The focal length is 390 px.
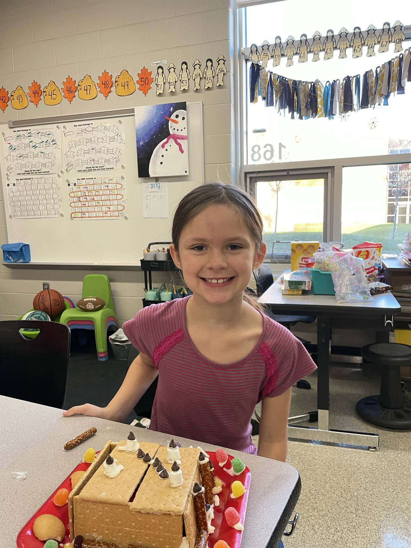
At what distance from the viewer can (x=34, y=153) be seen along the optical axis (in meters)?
3.58

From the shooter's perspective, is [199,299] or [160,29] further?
[160,29]

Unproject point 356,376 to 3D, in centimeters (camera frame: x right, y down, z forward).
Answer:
(111, 76, 284)

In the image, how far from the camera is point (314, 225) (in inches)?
128

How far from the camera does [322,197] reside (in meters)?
3.20

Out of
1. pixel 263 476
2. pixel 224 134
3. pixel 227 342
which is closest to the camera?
pixel 263 476

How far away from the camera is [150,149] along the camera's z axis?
3.22 m

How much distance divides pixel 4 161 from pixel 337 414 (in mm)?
3579

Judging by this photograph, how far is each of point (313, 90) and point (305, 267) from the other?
1573mm

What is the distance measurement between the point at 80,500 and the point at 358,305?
1.67 meters

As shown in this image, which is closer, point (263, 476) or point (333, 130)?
point (263, 476)

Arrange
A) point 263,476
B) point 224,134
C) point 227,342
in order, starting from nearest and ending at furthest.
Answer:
point 263,476, point 227,342, point 224,134

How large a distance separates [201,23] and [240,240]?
2.86 metres

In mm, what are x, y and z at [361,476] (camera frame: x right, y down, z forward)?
(703, 912, 1745)

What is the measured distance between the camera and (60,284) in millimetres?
3746

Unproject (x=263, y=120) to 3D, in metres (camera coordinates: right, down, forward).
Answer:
(0.49, -1.31, 3.29)

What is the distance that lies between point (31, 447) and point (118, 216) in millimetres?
2831

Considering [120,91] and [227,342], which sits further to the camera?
[120,91]

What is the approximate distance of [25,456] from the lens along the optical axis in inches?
29.8

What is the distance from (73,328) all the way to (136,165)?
60.4 inches

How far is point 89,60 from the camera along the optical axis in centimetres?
335

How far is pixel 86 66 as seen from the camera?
336 centimetres

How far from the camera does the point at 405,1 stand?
112 inches
